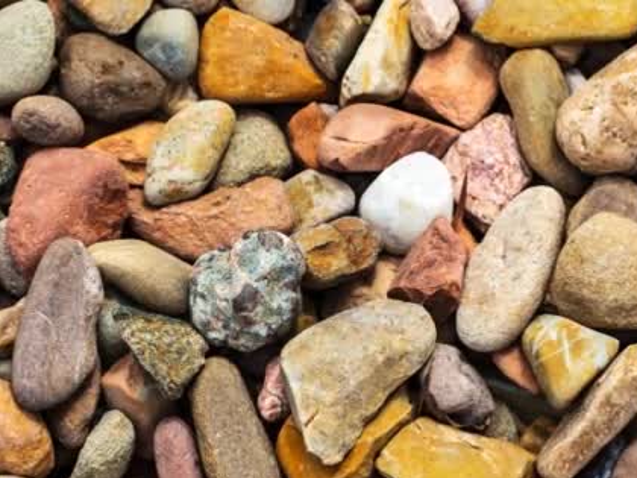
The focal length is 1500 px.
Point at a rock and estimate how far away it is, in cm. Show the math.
Location: (56, 328)
Endpoints: (38, 410), (76, 242)
Size in pixels = sqrt((76 - 38)^2 + (410 - 242)^2) = 172 px
Real size ≈ 4.3 cm
Depth = focal length * real size / size in pixels = 1500 * 4.3 / 172 = 37.5 cm
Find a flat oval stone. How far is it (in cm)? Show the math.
Location: (513, 272)
Endpoints: (473, 349), (548, 187)
Size in pixels = sqrt((548 - 473)^2 + (349 - 187)^2) = 179 px
Real size ≈ 4.5 cm
Depth = focal length * real size / size in pixels = 1500 * 4.5 / 179 = 37.7 cm
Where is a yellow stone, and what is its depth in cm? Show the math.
Location: (255, 62)
Endpoints: (200, 41), (328, 93)
Size in pixels = sqrt((328 - 200)^2 + (93 - 41)^2) = 138 px
Real size ≈ 3.7 cm
Depth = focal length * real size / size in pixels = 1500 * 3.7 / 138 = 40.2 cm
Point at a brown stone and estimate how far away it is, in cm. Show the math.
Location: (213, 217)
Endpoints: (134, 229), (290, 205)
Size in pixels = sqrt((290 - 134)^2 + (229 - 205)^2) = 158 px
Real size ≈ 4.1 cm
Depth = focal length * real size / size in pixels = 1500 * 4.1 / 158 = 38.9 cm
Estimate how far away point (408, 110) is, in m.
0.404
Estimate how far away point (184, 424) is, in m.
0.374
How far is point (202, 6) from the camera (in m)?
0.403
